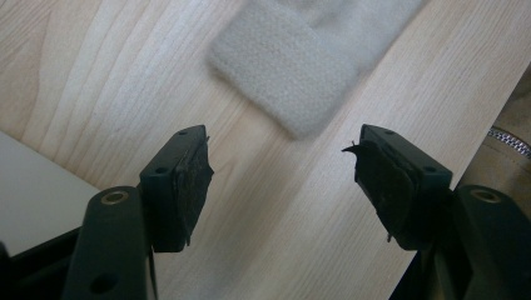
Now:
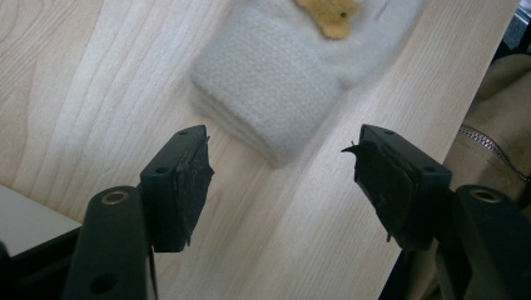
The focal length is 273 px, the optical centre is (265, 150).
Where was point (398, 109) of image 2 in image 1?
[432, 86]
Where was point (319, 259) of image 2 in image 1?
[334, 241]
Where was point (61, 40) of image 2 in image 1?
out of view
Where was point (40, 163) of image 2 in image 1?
[50, 118]
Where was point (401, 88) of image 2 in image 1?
[437, 63]
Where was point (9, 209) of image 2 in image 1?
[17, 162]
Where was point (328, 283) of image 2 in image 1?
[342, 267]
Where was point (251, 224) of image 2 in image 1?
[263, 198]
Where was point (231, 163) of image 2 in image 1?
[246, 131]
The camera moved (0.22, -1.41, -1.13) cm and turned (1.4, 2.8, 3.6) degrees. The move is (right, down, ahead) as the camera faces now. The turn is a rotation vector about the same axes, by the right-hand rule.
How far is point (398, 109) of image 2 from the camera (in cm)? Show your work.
In image 1: (432, 86)
Lens distortion: small
With the camera's turn undone = (432, 86) rotated by (-1.4, -2.8, -3.6) degrees = (409, 85)
Disparity in y = 85 - 109 = -24 px
Pixels from centre = 85 - 150 = -65 px
Depth = (focal length * move down - pixels from centre * move ahead) / disparity = (273 * (-1.41) - (-65) * (-1.13)) / (-24) = (-384.93 - 73.45) / (-24) = -458.38 / (-24) = 19.1 cm
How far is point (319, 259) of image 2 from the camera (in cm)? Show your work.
In image 1: (334, 241)
Lens distortion: small
With the camera's turn undone = (334, 241) rotated by (-1.4, -2.8, -3.6) degrees = (326, 243)
Disparity in y = 243 - 259 = -16 px
Pixels from centre = 243 - 150 = 93 px
Depth = (focal length * move down - pixels from centre * move ahead) / disparity = (273 * (-1.41) - 93 * (-1.13)) / (-16) = (-384.93 - (-105.09)) / (-16) = -279.84 / (-16) = 17.5 cm
